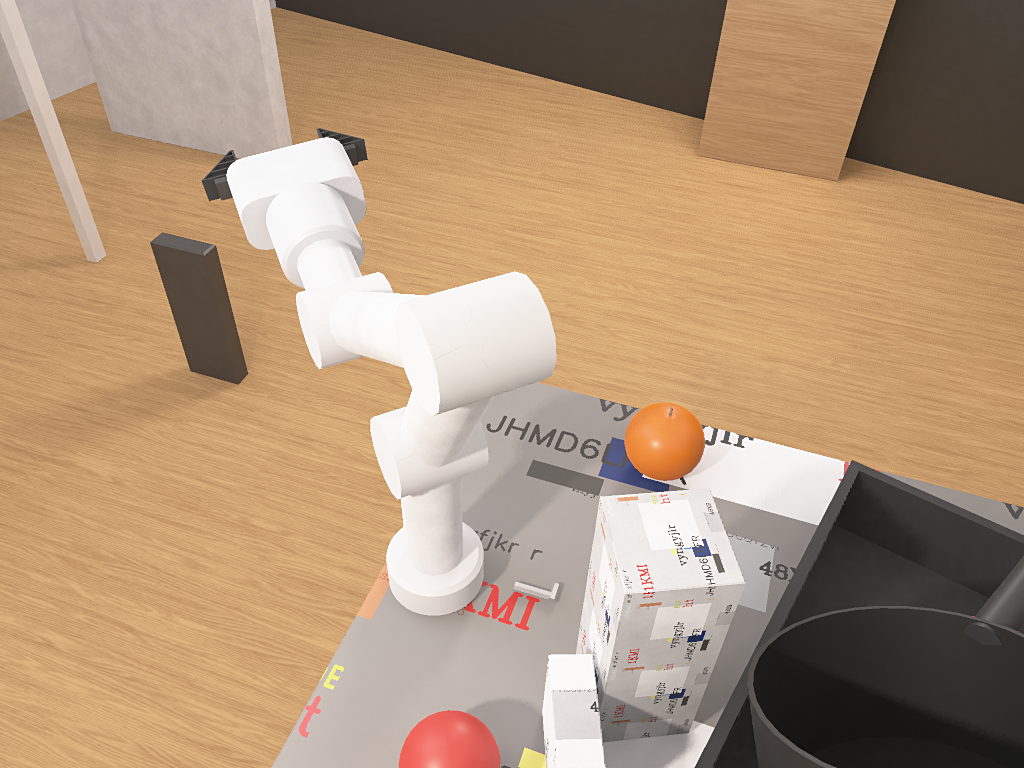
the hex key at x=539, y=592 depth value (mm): 677
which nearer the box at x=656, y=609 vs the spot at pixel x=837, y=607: box at x=656, y=609
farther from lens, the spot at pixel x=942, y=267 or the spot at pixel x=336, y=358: spot at pixel x=942, y=267
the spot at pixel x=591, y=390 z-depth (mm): 1940
